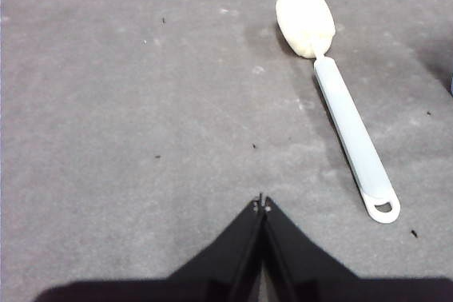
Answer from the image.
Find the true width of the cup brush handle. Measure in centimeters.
1.9
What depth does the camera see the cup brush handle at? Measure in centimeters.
22.6
